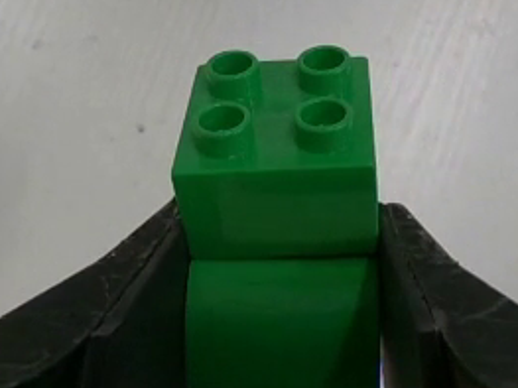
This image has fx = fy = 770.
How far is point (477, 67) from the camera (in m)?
0.337
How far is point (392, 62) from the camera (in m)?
0.325
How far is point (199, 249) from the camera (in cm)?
12.7
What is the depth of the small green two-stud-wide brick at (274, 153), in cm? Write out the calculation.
Actual span ≈ 3.1 cm
Opposite edges: (175, 157), (374, 149)
Span in the image = √((374 - 175)² + (157 - 149)²) = 199 px
Distance from the camera = focal length · actual span / span in the image = 770 · 3.1 / 199 = 12.0 cm
